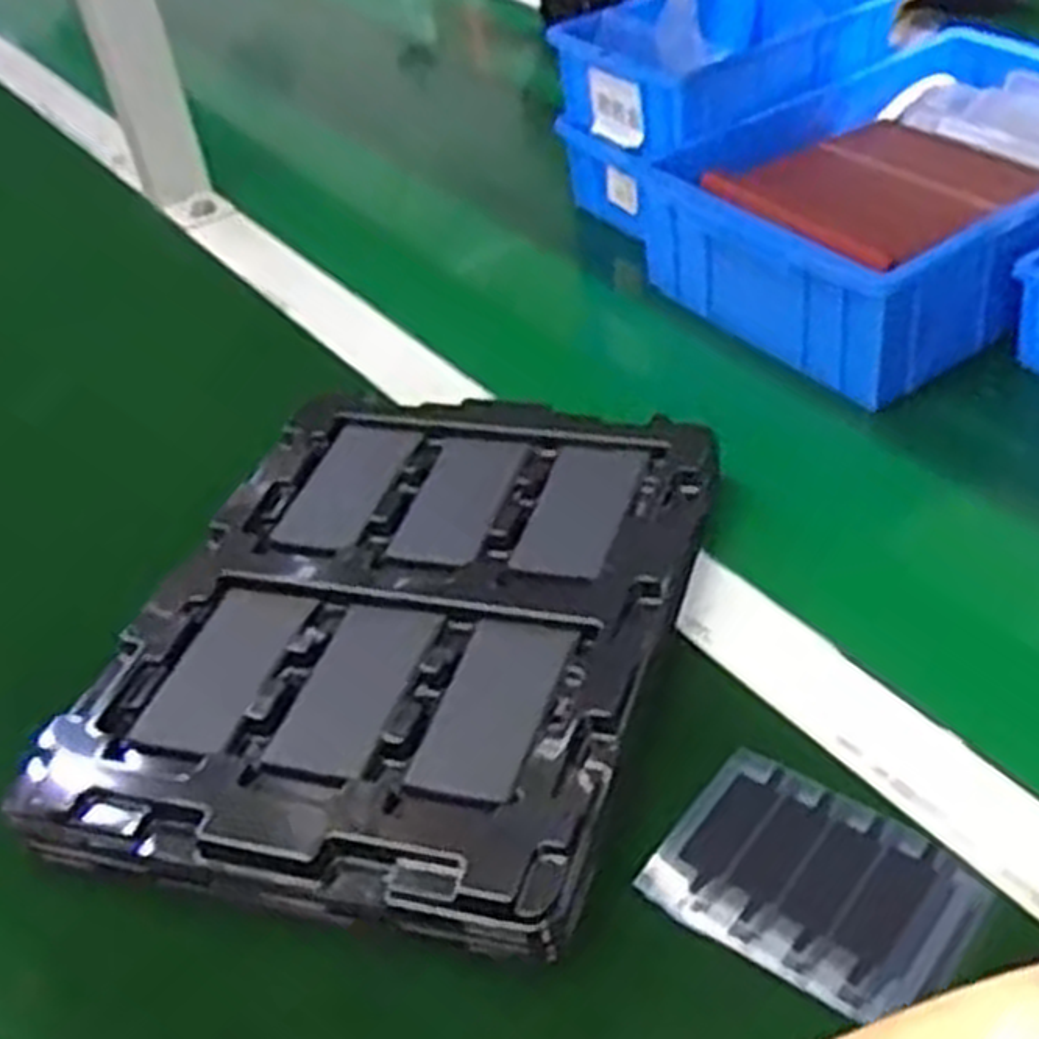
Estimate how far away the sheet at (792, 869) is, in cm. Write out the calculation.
Endpoints: (676, 822), (953, 977)
Actual size ≈ 11.3 cm
Apparent size = √((953 − 676)² + (977 − 822)²) = 317 px
Focal length ≈ 1250 px
Depth = focal length × actual size ÷ apparent size = 1250 × 11.3 ÷ 317 = 44.6 cm
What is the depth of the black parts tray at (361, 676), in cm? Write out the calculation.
Endpoints: (21, 764), (591, 886)
Actual size ≈ 25.0 cm
Apparent size = √((591 − 21)² + (886 − 764)²) = 583 px
Depth = focal length × actual size ÷ apparent size = 1250 × 25.0 ÷ 583 = 53.6 cm
